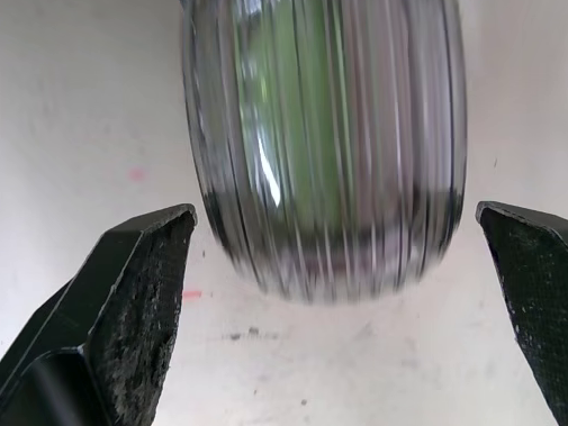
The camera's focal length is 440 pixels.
**what depth is pixel (x=379, y=263) at
(in inches) Number only.**
3.9

**Find the distance between pixel (x=351, y=60) and the camera. (in inches) Number only.**
3.4

**Kindly provide the distance between pixel (x=413, y=198) and pixel (x=408, y=152). (in inches) Number only.**
0.4

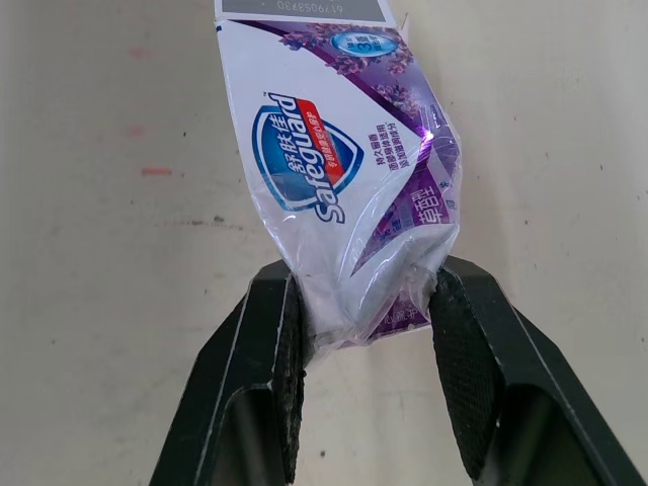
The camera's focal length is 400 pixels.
**what depth is pixel (x=361, y=46) at
(in inches) Number only.**
4.9

**Find the distance between pixel (x=259, y=208) and the camera. (in inches) Number only.**
3.6

**Kindly provide the distance between pixel (x=433, y=61) and pixel (x=363, y=155). (in inches) Number only.**
4.4

